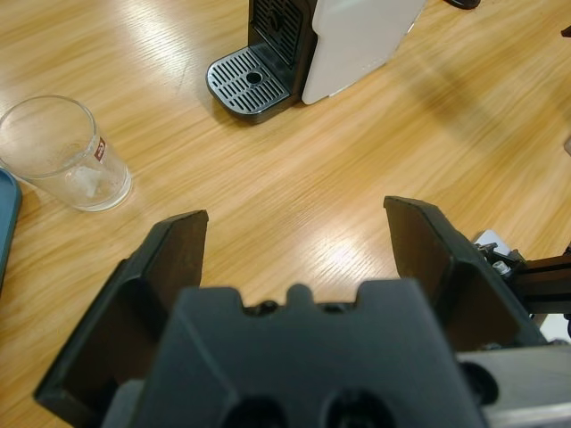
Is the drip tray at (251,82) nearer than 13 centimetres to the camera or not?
no
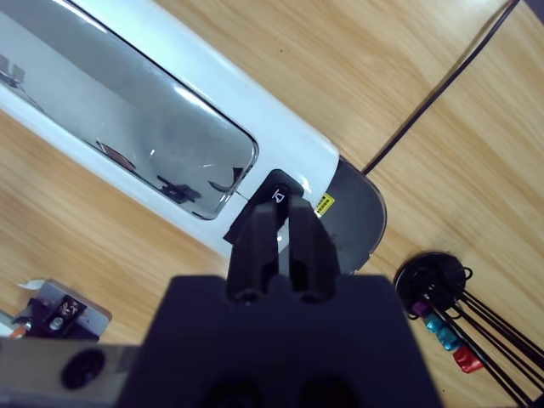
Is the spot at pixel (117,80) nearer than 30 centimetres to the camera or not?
yes
